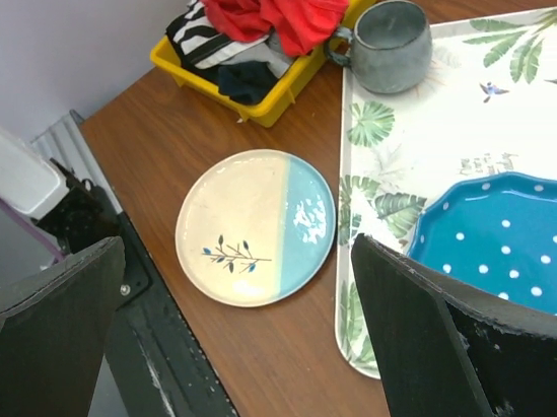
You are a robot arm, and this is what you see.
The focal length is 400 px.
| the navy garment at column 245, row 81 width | 7.3 cm. |
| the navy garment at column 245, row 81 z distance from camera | 51.1 cm. |
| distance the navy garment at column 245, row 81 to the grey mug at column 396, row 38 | 19.5 cm. |
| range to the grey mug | 49.3 cm. |
